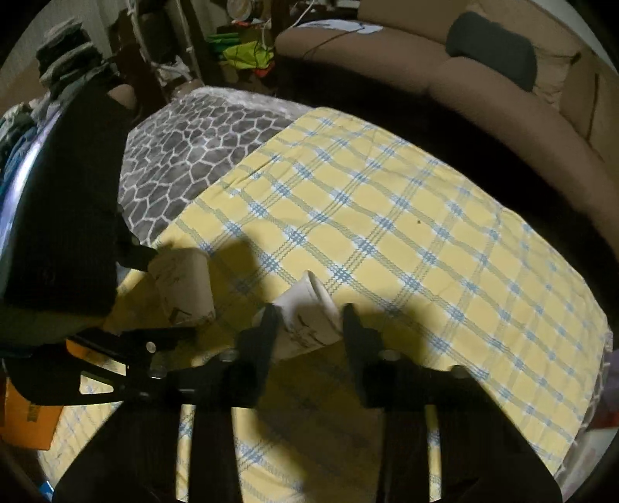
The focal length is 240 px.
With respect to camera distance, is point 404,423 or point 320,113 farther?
point 320,113

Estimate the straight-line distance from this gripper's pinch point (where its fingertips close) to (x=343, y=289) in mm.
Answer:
48

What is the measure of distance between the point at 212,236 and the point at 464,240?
222 millimetres

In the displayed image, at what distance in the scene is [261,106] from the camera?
11.92 inches

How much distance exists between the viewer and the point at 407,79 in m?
0.504

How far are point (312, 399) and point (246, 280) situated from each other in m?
0.100

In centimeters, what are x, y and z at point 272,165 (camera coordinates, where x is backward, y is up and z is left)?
(-23.3, 8.7, 3.6)

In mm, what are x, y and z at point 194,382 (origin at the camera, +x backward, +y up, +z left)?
(-69, -47, 40)

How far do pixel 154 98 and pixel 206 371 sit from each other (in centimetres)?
100.3

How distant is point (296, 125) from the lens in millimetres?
265

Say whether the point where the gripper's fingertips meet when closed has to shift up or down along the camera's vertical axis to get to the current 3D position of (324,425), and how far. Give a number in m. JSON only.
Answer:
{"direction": "down", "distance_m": 0.078}

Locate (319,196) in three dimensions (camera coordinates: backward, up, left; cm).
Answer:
(-21.0, 4.7, -1.1)

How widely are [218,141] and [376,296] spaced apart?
0.259m

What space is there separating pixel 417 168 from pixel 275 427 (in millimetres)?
262

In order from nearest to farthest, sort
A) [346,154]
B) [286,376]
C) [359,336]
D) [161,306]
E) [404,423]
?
[404,423] < [359,336] < [286,376] < [161,306] < [346,154]

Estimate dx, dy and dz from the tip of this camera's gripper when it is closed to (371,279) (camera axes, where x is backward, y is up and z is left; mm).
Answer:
(-43, 15, -46)

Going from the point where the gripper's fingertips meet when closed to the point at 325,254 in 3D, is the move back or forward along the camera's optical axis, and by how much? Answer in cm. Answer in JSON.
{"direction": "forward", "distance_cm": 5.5}

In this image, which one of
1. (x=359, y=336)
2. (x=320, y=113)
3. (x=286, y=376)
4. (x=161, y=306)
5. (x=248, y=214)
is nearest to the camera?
(x=359, y=336)

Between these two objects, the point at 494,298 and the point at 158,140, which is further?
the point at 158,140

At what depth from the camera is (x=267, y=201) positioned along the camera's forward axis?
0.211 m

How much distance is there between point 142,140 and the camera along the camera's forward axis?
30.4cm

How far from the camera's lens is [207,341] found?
157mm

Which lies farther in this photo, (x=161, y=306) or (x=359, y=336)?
(x=161, y=306)

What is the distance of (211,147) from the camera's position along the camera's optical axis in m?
0.264

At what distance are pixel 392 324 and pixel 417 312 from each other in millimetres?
22

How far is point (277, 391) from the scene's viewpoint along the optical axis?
13.9 centimetres

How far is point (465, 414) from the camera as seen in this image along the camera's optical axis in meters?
0.049
